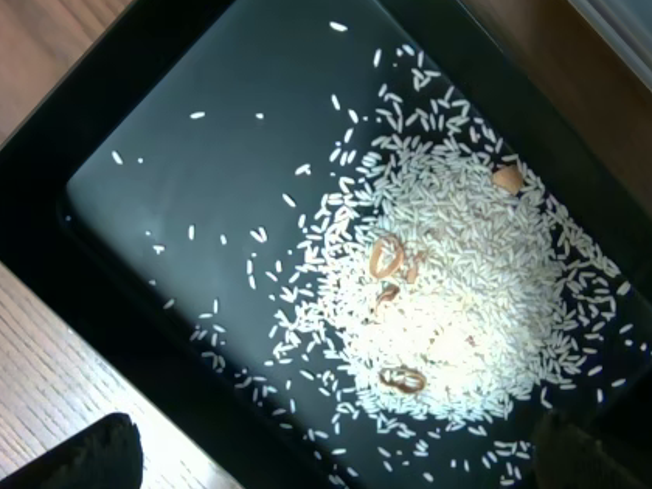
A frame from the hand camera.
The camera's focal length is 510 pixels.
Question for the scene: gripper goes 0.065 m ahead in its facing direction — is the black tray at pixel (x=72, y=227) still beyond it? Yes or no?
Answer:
yes
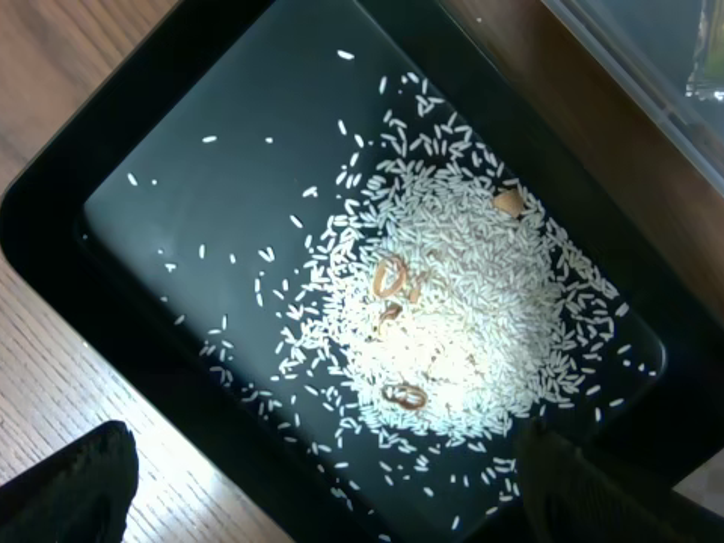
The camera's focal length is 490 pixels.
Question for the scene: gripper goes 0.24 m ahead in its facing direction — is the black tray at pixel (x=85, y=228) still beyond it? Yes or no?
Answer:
no
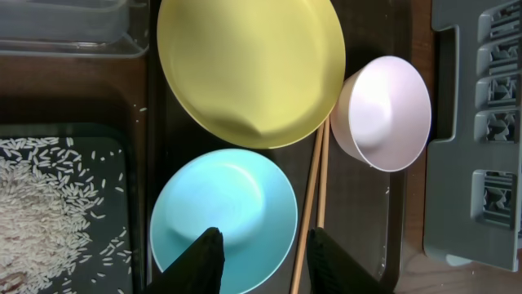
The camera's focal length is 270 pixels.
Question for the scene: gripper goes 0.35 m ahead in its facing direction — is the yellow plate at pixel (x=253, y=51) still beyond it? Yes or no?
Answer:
no
